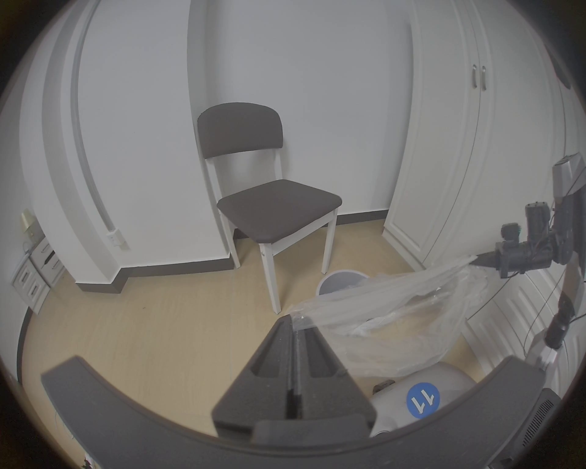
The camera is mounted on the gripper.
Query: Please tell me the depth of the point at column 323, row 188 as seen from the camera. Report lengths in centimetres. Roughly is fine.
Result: 102 centimetres
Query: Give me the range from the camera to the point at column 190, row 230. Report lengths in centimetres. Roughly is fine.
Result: 68 centimetres
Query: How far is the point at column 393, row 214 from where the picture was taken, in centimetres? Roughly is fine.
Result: 93 centimetres
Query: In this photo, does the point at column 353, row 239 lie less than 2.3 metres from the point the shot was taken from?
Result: yes
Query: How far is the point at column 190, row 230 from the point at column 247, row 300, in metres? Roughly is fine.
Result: 0.43 metres
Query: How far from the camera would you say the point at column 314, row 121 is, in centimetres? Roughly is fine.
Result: 76 centimetres
